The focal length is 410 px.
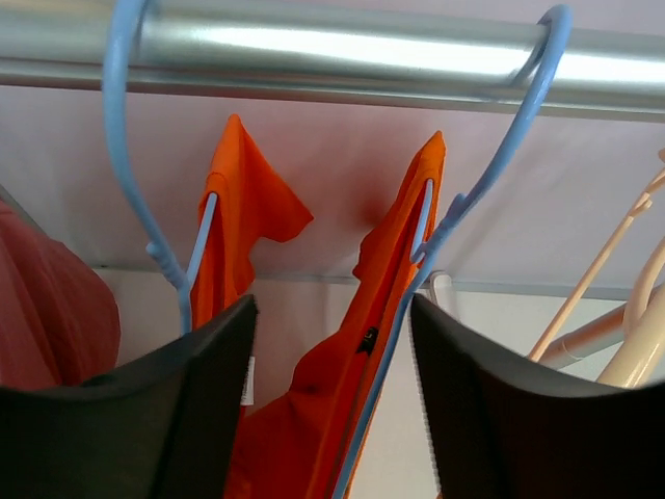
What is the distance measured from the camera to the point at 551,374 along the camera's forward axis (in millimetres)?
79

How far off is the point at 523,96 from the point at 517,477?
78mm

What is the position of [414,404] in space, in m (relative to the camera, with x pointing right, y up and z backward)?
(0.106, -0.207, -0.551)

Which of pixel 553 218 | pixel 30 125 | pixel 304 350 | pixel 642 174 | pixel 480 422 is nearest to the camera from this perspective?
pixel 480 422

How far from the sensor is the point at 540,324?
0.64 meters

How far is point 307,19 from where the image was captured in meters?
0.08

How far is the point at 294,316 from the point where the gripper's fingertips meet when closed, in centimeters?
45.9

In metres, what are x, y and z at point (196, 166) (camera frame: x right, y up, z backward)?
(-0.146, 0.090, -0.425)

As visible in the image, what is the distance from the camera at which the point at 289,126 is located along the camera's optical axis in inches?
14.94

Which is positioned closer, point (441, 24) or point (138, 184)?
point (441, 24)

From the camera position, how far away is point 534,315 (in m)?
0.65

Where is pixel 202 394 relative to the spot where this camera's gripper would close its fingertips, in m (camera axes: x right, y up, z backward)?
(-0.027, -0.013, 0.063)

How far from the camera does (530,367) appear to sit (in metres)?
0.08

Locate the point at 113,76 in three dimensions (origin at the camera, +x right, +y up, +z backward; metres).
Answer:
(-0.040, 0.031, -0.072)

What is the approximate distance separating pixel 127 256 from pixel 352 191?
34.9 centimetres

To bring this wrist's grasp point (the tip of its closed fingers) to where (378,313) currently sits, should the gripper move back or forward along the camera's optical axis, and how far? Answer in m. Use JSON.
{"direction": "forward", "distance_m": 0.089}

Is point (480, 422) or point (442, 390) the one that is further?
point (442, 390)

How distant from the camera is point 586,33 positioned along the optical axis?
0.09m

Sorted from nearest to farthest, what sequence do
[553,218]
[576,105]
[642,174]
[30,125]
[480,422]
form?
[480,422], [576,105], [30,125], [642,174], [553,218]

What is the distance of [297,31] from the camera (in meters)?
0.08

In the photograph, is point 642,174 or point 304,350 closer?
point 642,174

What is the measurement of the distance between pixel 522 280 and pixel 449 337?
0.63 m

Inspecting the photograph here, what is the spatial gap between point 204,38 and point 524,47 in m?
0.07

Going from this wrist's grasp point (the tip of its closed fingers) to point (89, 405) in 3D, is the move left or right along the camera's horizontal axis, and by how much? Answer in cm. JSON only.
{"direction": "left", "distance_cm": 2.8}

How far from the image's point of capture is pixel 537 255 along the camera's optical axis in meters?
0.60

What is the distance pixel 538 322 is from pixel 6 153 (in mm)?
728

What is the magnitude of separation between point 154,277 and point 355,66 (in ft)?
1.94
